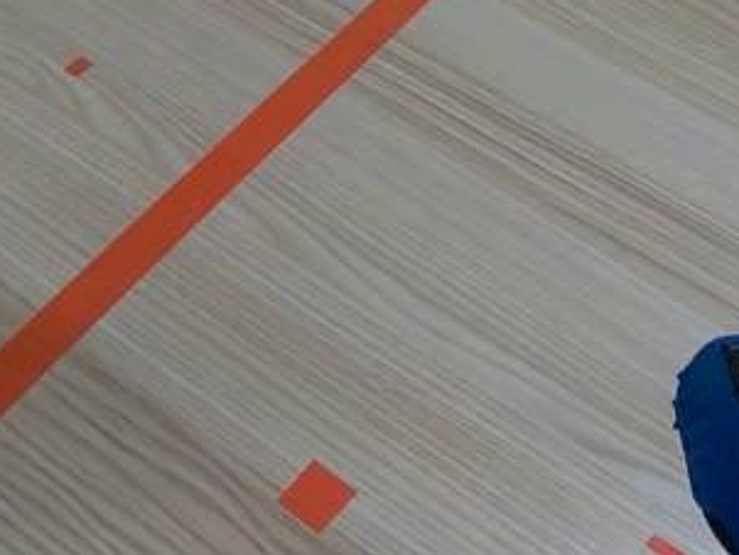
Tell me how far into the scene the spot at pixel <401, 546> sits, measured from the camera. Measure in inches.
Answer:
12.5in
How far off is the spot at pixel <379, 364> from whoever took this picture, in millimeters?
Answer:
354mm
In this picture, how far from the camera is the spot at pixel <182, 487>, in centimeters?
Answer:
32.5cm
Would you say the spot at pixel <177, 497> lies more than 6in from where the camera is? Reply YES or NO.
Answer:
YES
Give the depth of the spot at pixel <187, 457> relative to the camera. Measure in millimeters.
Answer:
331mm
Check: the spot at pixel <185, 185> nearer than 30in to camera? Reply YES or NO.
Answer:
YES
